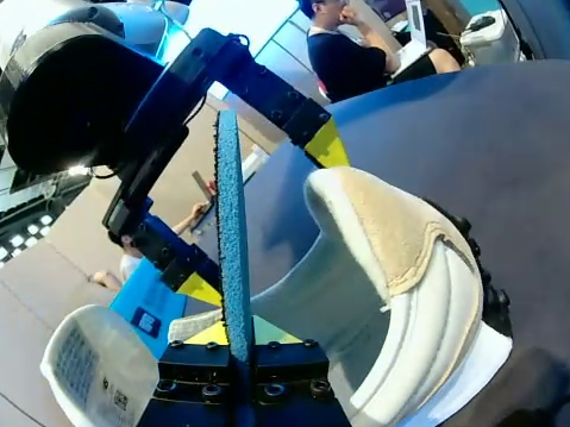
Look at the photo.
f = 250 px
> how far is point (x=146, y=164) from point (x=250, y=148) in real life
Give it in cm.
roughly 212.6 cm
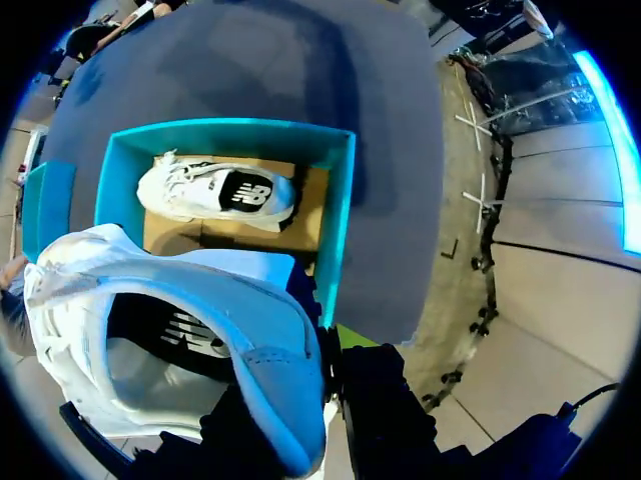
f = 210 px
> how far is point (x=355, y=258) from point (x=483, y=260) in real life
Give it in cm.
roughly 149.4 cm
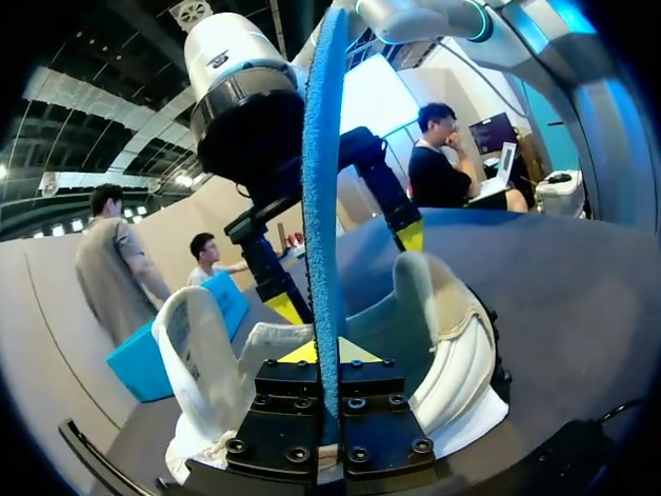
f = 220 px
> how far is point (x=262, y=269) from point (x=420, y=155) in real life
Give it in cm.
roughly 122.8 cm
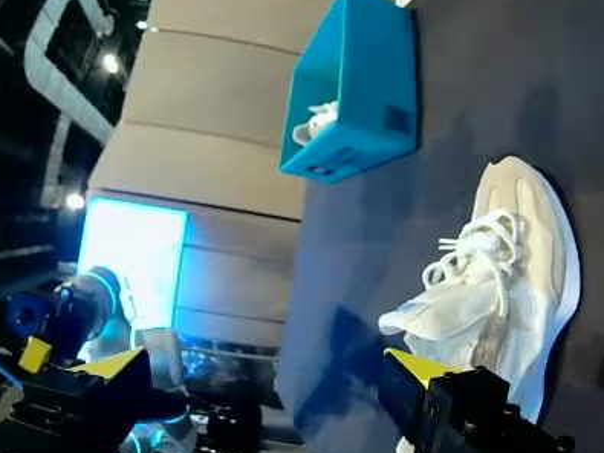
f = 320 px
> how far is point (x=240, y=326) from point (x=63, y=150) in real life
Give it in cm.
roughly 509.5 cm
